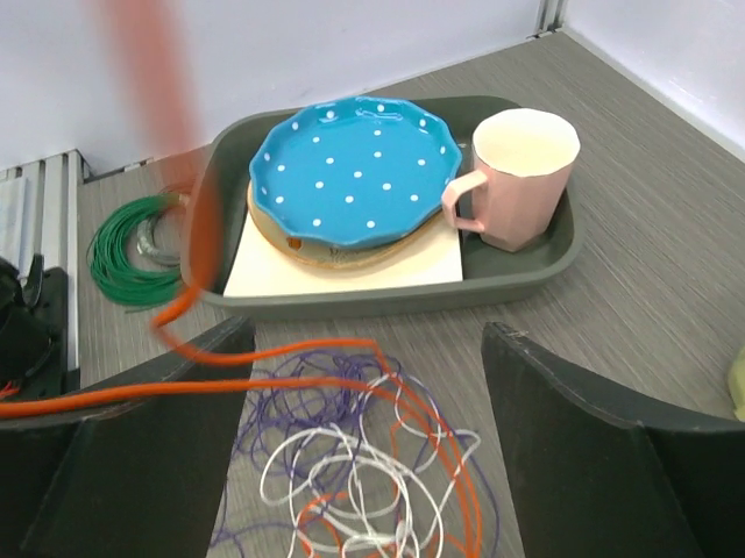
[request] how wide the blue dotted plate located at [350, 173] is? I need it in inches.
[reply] 7.6 in
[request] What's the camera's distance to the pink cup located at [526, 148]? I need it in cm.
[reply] 36.9 cm
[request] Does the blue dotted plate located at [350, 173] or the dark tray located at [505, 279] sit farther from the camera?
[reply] The blue dotted plate
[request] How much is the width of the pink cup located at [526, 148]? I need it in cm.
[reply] 7.9 cm
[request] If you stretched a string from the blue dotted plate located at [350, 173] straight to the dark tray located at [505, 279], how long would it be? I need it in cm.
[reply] 17.9 cm
